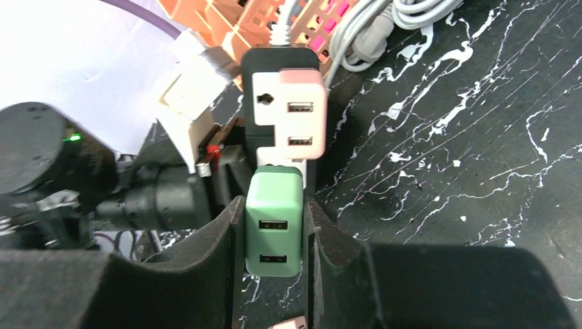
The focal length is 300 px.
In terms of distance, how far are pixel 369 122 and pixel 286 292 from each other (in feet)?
0.749

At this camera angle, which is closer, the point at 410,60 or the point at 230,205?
the point at 230,205

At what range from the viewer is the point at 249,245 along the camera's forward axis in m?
0.133

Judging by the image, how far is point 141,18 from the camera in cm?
51.1

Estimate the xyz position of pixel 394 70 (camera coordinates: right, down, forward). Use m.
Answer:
(0.108, -0.102, 0.311)

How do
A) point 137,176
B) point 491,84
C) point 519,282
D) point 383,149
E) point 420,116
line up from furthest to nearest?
point 383,149, point 420,116, point 491,84, point 137,176, point 519,282

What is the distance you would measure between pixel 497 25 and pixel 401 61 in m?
0.085

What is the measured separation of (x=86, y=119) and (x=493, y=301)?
0.727m

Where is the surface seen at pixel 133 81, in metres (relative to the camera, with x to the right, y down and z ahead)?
(-0.320, -0.174, 0.598)

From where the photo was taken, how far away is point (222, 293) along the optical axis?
9.6cm

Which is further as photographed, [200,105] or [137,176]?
[137,176]

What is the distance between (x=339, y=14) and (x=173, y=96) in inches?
8.43

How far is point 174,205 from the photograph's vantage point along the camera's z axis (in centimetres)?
21.3

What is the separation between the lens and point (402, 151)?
0.297 metres

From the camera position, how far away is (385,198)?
303 millimetres

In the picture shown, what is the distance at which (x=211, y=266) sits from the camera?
0.081 metres

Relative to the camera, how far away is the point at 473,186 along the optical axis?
255mm
